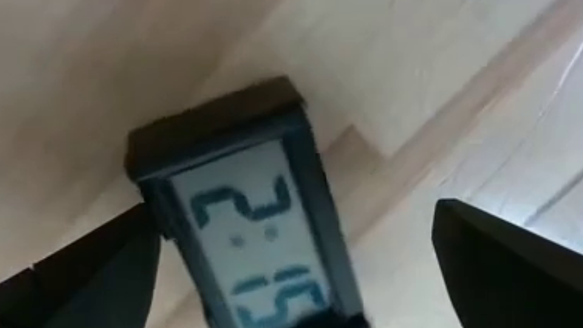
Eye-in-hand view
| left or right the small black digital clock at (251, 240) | left |
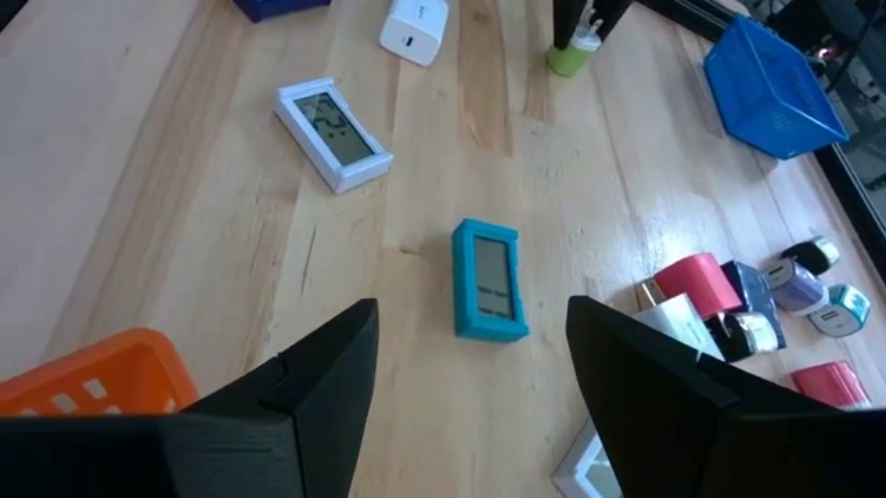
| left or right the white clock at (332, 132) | left |
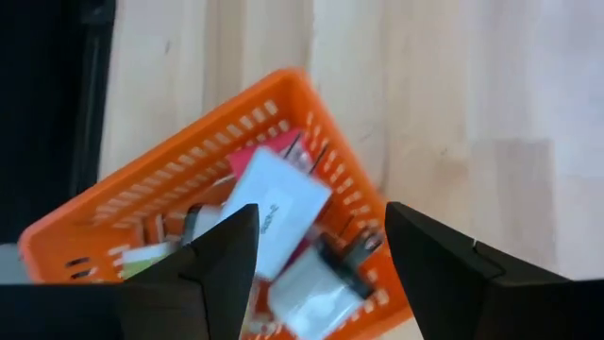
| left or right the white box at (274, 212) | left |
